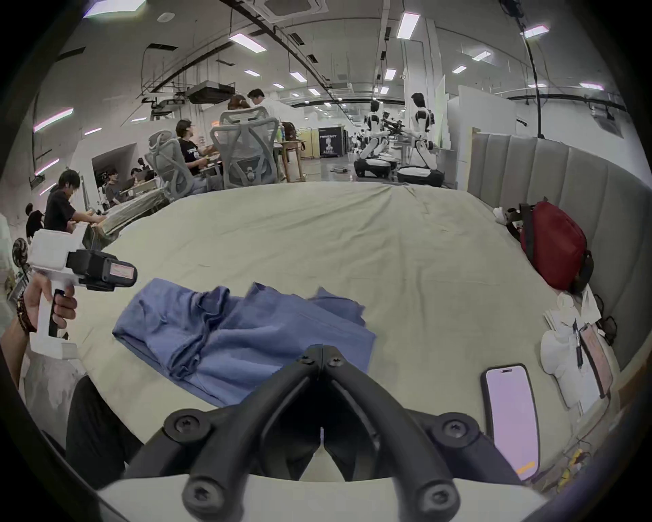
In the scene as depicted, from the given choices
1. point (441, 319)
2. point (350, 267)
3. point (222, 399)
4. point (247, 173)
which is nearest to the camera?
point (222, 399)

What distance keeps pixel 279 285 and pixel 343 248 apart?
160 millimetres

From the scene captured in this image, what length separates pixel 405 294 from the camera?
289mm

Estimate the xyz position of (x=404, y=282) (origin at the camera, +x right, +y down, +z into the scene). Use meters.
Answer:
(0.133, 0.037, 0.311)

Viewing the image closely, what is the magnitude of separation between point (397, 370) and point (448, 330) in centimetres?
9.9

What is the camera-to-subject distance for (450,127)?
90.67 inches

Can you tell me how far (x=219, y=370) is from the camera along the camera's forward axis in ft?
0.540

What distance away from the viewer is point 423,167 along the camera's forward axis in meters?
2.563

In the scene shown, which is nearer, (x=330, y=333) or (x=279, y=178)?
(x=330, y=333)

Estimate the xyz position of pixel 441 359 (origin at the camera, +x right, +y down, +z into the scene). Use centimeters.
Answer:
(14.3, 12.1, 19.1)

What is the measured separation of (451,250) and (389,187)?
58.3 centimetres

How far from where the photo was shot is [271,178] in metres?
1.462

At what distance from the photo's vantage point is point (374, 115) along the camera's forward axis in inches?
109.49

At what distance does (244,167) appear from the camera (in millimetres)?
1263

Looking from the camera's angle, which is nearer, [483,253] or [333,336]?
[333,336]

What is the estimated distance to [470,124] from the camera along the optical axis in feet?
5.880

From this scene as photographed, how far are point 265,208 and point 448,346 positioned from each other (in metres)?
0.675

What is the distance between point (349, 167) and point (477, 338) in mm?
4717

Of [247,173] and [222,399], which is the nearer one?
[222,399]

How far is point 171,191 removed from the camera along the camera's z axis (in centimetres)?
142.3

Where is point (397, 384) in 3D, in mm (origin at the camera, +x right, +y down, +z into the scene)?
(78, 136, 176)

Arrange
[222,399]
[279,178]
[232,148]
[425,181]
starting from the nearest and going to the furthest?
[222,399]
[232,148]
[279,178]
[425,181]

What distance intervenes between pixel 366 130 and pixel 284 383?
406.4 cm
